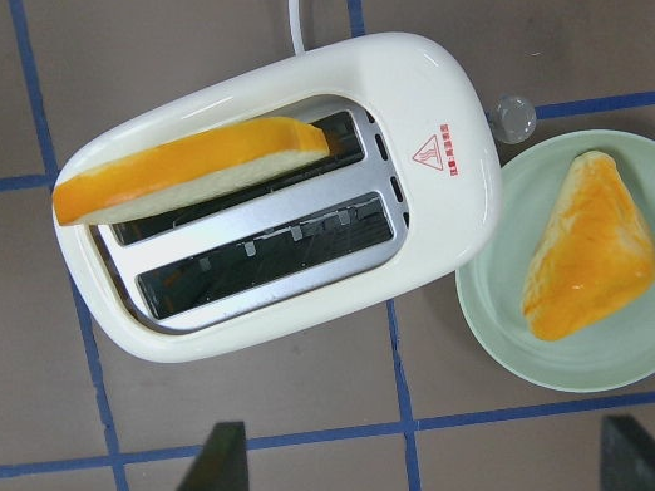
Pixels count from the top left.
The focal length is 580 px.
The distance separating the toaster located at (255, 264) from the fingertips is 19.3 cm.
